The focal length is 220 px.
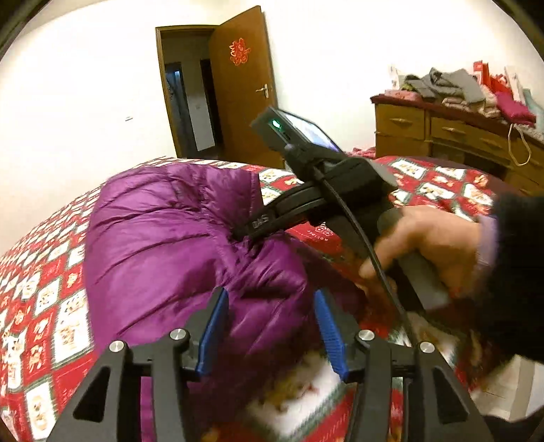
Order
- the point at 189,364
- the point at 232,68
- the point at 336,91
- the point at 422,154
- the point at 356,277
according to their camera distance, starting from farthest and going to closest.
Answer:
the point at 232,68, the point at 336,91, the point at 422,154, the point at 356,277, the point at 189,364

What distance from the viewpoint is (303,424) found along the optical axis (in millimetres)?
109

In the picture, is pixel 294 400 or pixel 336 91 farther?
pixel 336 91

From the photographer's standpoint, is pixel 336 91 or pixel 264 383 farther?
pixel 336 91

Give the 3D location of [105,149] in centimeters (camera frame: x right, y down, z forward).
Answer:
(-162.1, -74.3, 161.8)

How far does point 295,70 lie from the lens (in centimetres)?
177.9

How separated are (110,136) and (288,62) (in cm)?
189.8

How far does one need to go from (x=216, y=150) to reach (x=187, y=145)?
1.935 ft

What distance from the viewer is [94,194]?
910 millimetres

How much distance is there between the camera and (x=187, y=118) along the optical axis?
11.486 feet

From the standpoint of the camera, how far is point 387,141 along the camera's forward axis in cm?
101.2

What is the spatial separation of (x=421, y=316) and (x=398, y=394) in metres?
0.093

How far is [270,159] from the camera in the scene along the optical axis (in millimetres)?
2544

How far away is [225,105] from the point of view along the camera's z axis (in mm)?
2530

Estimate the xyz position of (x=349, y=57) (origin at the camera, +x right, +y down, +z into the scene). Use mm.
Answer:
(638, -1372, 1366)

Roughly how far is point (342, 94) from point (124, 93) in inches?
82.38

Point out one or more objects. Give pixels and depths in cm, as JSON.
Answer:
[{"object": "open brown door", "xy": [244, 89], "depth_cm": 219.8}, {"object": "wooden dresser", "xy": [445, 131], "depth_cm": 75.3}]

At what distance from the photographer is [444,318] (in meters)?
0.161
